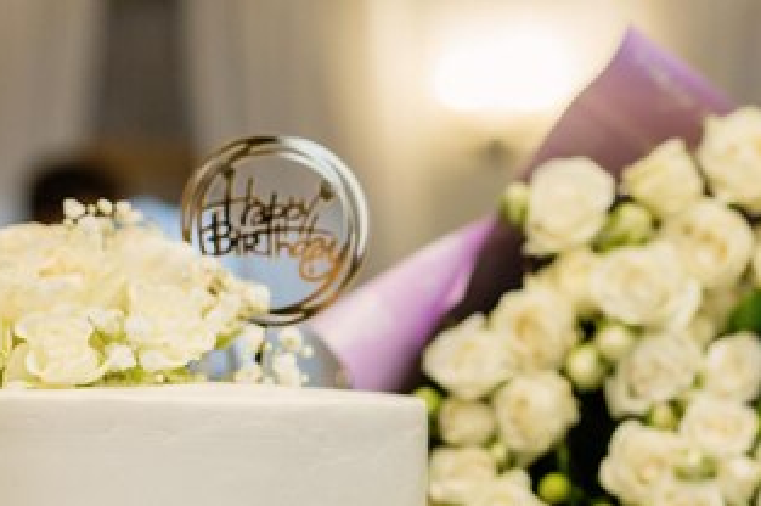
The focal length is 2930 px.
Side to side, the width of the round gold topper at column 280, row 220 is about 0.07m.
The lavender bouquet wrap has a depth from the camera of 1.37m.
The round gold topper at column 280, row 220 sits 1.17m from the camera.
